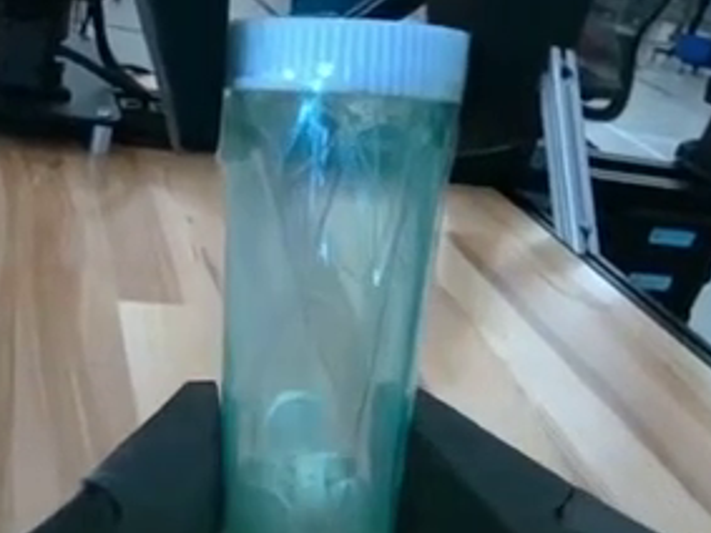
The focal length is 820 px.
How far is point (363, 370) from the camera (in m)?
0.09
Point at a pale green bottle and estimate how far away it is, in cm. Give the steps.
Location: (330, 302)
Edge pixels: (224, 306), (422, 324)
Apparent span = √((422 − 224)² + (324 − 306)²) = 199 px
Actual span ≈ 2.2 cm
Distance = focal length × actual span / apparent span = 820 × 2.2 / 199 = 9.1 cm
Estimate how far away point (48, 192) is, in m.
0.46
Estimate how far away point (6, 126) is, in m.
0.51
